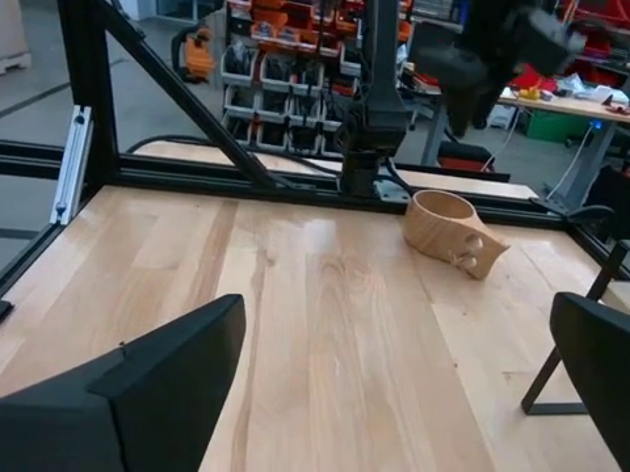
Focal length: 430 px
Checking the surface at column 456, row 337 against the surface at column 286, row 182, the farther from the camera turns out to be the surface at column 286, row 182.
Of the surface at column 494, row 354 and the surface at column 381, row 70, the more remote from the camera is the surface at column 381, row 70.
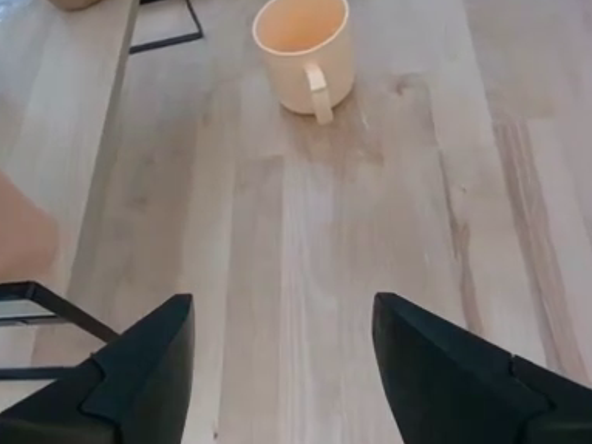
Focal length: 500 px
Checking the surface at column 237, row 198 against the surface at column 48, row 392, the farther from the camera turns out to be the surface at column 237, row 198.
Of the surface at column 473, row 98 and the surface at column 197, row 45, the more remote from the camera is the surface at column 197, row 45.
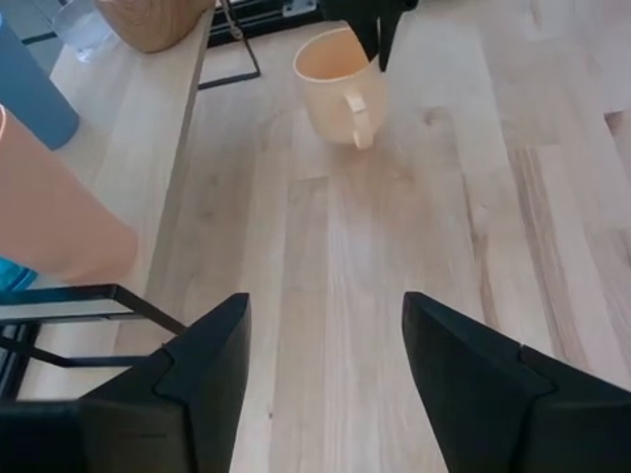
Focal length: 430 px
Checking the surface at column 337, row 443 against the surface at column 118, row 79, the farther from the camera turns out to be the surface at column 118, row 79.
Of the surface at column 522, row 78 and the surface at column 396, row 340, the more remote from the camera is the surface at column 522, row 78.
